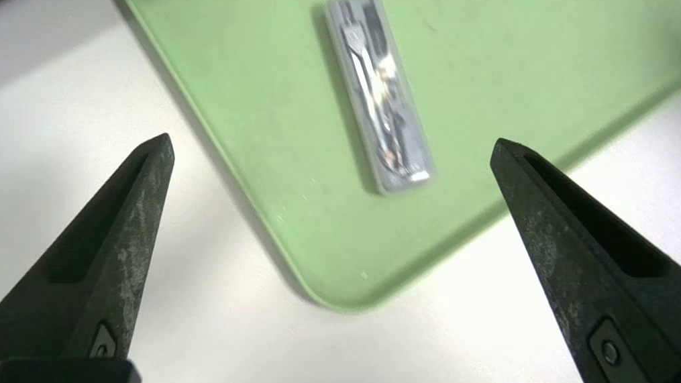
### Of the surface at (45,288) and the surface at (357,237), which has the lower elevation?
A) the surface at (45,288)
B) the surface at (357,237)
B

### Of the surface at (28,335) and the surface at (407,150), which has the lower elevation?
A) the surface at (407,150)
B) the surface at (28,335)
A

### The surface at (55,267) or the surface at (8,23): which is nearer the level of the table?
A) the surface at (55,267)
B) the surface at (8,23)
B

